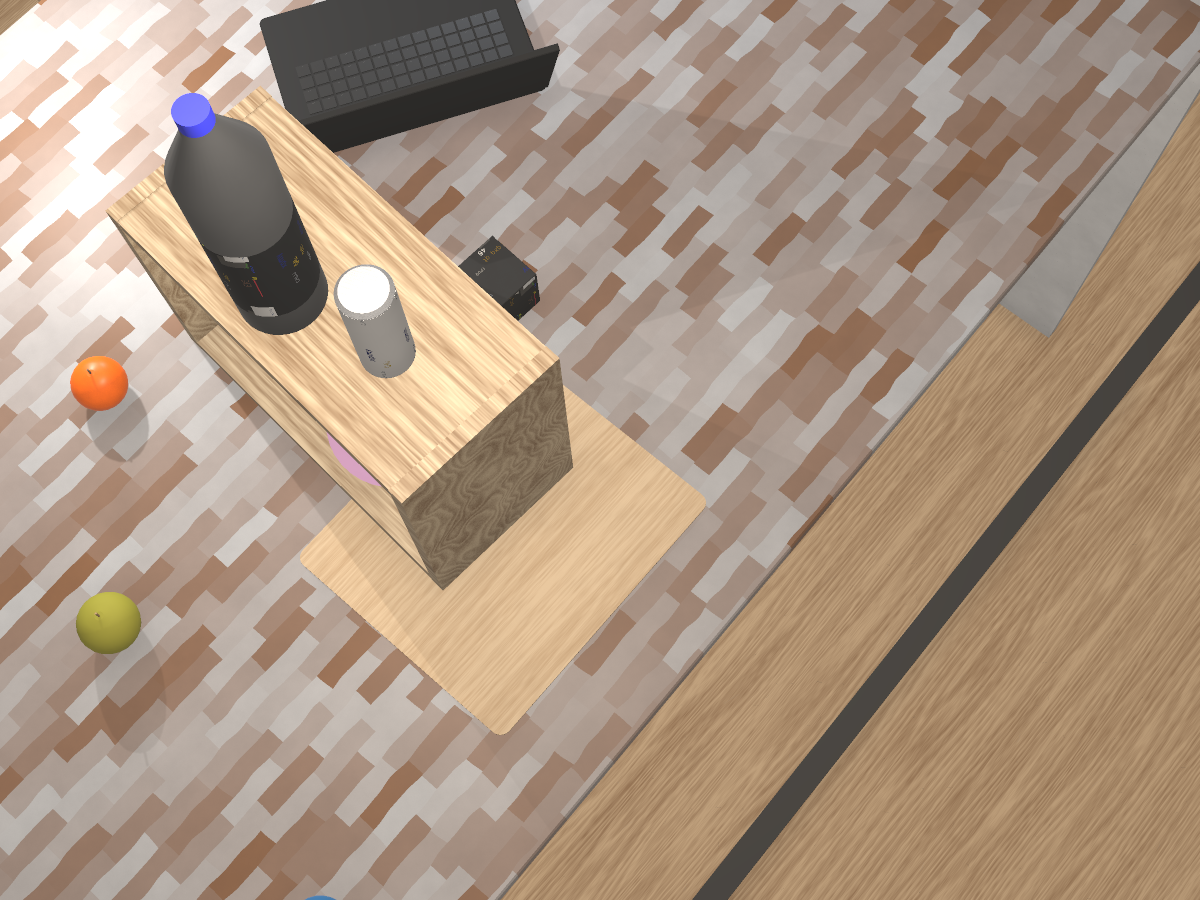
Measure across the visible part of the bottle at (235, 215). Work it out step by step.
Actual size ~ 8.3 cm
Edge pixels: (196, 235), (287, 189)
Size in the image = sqrt((287 - 196)**2 + (235 - 189)**2) = 102 px
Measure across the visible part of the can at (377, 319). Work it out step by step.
Actual size ~ 5.1 cm
Edge pixels: (348, 330), (403, 311)
Size in the image = sqrt((403 - 348)**2 + (330 - 311)**2) = 58 px
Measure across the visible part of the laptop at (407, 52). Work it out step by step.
Actual size ~ 31.6 cm
Edge pixels: (280, 91), (521, 19)
Size in the image = sqrt((521 - 280)**2 + (91 - 19)**2) = 252 px
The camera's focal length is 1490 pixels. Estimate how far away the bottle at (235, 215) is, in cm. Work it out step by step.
Distance from the camera = focal length * actual size / size in the image = 1490 * 8.3 / 102 = 121.2 cm
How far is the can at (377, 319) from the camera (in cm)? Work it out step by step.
Distance from the camera = focal length * actual size / size in the image = 1490 * 5.1 / 58 = 131.0 cm
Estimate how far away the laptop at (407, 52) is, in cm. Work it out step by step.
Distance from the camera = focal length * actual size / size in the image = 1490 * 31.6 / 252 = 186.8 cm
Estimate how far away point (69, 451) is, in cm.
169.9
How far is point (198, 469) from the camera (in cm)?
168.7
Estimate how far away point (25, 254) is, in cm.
179.1
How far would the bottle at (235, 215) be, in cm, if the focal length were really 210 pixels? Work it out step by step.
Distance from the camera = focal length * actual size / size in the image = 210 * 8.3 / 102 = 17.1 cm
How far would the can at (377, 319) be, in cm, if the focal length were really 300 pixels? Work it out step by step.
Distance from the camera = focal length * actual size / size in the image = 300 * 5.1 / 58 = 26.4 cm
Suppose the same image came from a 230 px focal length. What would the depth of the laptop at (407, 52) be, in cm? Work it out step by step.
Distance from the camera = focal length * actual size / size in the image = 230 * 31.6 / 252 = 28.8 cm
